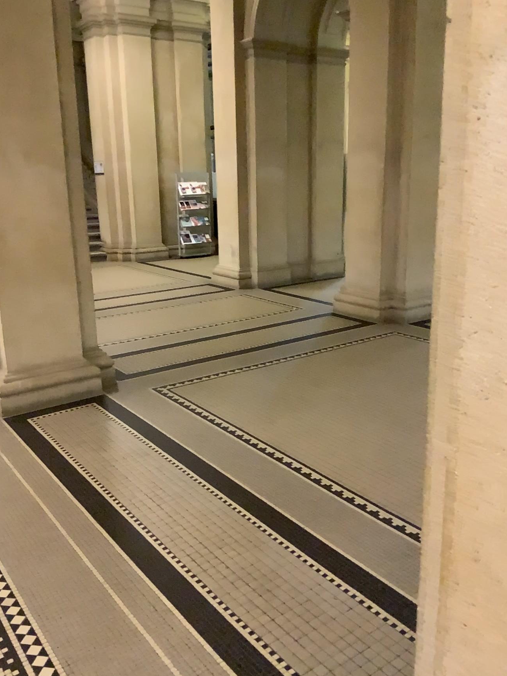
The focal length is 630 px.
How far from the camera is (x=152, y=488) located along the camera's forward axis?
325cm

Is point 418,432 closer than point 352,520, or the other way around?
point 352,520

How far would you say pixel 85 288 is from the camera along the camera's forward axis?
4692 millimetres

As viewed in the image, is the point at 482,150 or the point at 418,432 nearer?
the point at 482,150

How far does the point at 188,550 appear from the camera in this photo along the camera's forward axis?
271cm

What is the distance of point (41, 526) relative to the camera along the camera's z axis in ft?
9.50

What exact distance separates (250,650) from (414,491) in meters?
1.34

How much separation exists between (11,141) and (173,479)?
242 centimetres

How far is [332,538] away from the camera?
2.78 metres

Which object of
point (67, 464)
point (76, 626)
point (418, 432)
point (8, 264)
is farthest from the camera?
point (8, 264)

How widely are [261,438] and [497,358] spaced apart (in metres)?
2.91

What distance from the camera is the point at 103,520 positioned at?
9.63 feet

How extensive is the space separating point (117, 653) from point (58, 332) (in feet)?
9.04

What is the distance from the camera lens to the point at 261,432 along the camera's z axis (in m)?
3.91

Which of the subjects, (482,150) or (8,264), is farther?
(8,264)

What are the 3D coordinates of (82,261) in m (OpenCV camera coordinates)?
(-1.27, -0.57, 4.62)

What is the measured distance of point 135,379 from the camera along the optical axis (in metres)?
4.86

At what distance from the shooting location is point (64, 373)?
14.8ft

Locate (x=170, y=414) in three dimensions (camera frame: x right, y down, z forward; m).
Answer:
(-0.56, 0.52, 4.22)

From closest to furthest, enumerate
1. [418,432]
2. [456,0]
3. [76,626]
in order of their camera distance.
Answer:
[456,0] → [76,626] → [418,432]

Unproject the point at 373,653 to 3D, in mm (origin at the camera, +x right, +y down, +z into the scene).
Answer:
(402, 1053, 2127)

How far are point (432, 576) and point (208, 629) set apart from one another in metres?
1.30

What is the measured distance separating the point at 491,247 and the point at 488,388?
0.23 m
